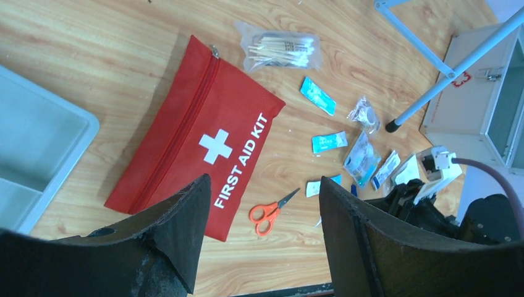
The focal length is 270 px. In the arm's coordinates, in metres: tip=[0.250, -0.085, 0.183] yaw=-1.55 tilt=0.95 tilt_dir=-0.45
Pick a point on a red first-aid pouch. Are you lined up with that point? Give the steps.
Red first-aid pouch: pixel (206, 135)
Spot straight below the gripper: (189, 158)
Gap right in the image ≈ 0.016 m
Gap up in the image ≈ 0.023 m
Image right, in the arm's axes = (cos(yaw), sin(yaw)) = (cos(-1.55), sin(-1.55)) = (0.021, -1.000)
Image up, in the arm's axes = (-sin(yaw), cos(yaw)) = (1.000, 0.021)
Move = gap right × image right + gap up × image up = 0.016 × (0.021, -1.000) + 0.023 × (1.000, 0.021) = (0.023, -0.016) m
Target = tip + move = (0.250, -0.085) + (0.023, -0.016) = (0.273, -0.101) m
Length of the move = √(0.023² + (-0.016)²) = 0.028 m
Lined up (within 0.02 m)? 0.028 ≥ 0.02, so no
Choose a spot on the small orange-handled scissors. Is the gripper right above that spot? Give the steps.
Small orange-handled scissors: pixel (272, 210)
Spot straight below the gripper: (189, 158)
Gap right in the image ≈ 0.129 m
Gap up in the image ≈ -0.082 m
Image right, in the arm's axes = (cos(yaw), sin(yaw)) = (cos(-1.55), sin(-1.55)) = (0.021, -1.000)
Image up, in the arm's axes = (-sin(yaw), cos(yaw)) = (1.000, 0.021)
Move = gap right × image right + gap up × image up = 0.129 × (0.021, -1.000) + (-0.082) × (1.000, 0.021) = (-0.079, -0.131) m
Target = tip + move = (0.250, -0.085) + (-0.079, -0.131) = (0.171, -0.216) m
Length of the move = √((-0.079)² + (-0.131)²) = 0.153 m
Lined up (within 0.02 m)? 0.153 ≥ 0.02, so no
